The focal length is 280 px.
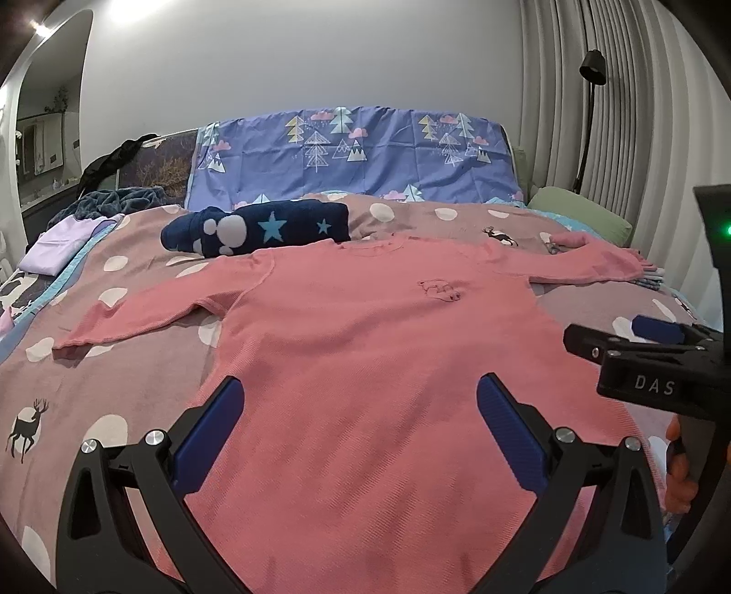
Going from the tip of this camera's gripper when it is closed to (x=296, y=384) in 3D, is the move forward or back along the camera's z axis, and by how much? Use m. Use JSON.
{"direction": "forward", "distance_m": 0.081}

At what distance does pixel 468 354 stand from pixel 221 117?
4.619 feet

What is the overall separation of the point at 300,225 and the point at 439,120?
1.02m

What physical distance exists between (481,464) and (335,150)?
1.14 meters

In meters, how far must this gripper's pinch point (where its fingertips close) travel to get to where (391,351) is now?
0.12

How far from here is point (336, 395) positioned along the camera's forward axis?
0.20 metres

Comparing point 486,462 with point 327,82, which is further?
point 327,82

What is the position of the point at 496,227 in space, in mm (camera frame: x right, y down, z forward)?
(378, -190, 712)

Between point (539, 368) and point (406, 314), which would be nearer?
point (539, 368)

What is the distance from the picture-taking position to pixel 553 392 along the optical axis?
0.639 ft

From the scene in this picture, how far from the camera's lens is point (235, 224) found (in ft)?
1.50

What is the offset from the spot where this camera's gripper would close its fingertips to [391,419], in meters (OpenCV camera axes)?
(0.020, 0.055, 0.057)

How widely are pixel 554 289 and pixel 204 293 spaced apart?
1.580 ft

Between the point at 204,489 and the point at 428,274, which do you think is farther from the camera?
the point at 428,274

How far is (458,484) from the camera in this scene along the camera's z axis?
0.14 m

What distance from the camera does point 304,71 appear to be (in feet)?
3.24

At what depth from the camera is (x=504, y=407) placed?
0.09m

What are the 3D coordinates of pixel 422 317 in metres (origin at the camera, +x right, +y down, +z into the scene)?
(0.063, 0.024, 0.292)

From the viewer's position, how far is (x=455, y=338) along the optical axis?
261 millimetres

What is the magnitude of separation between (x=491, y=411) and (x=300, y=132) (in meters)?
1.20

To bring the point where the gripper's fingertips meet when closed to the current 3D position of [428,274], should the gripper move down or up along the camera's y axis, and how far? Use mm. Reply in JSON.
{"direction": "up", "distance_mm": 62}

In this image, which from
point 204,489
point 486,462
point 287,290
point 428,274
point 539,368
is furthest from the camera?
point 428,274

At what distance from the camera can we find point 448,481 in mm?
143

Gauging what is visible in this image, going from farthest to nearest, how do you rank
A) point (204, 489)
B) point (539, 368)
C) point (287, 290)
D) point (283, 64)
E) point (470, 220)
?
point (283, 64) > point (470, 220) > point (287, 290) > point (539, 368) > point (204, 489)

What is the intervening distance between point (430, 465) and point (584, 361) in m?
0.19

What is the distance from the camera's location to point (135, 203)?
782 mm

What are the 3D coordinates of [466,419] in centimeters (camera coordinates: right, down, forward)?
(7.8, 9.3, 18.5)
